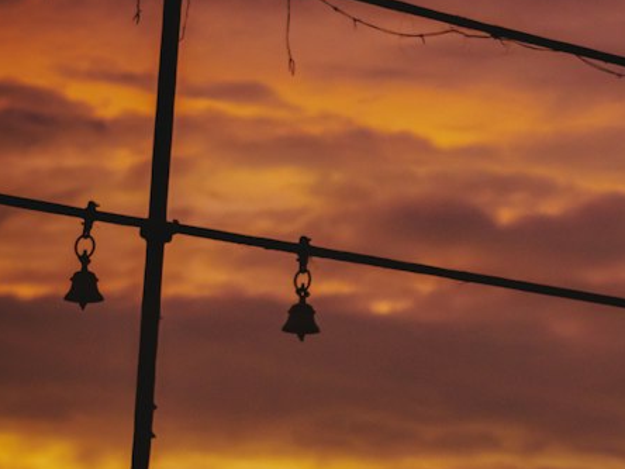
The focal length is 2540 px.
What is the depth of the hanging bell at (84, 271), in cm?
1148.4
